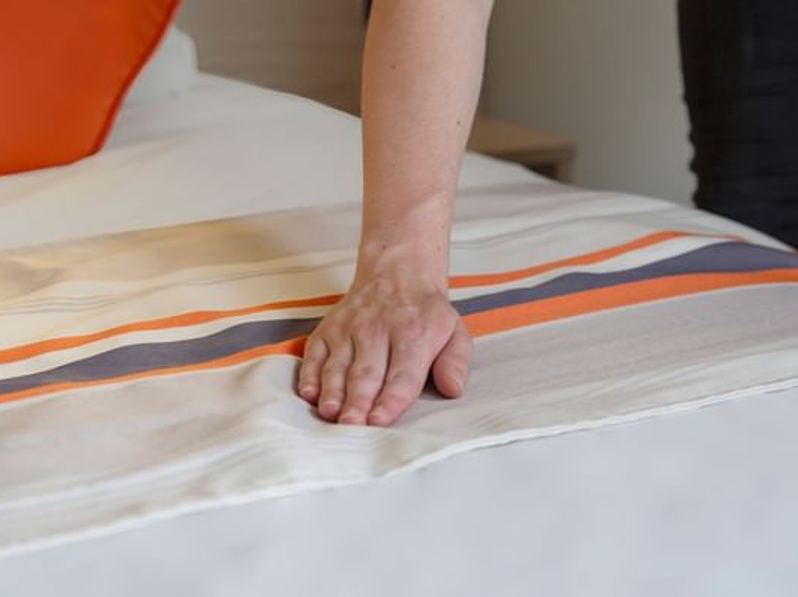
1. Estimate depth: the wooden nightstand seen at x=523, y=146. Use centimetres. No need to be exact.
Roughly 388cm.
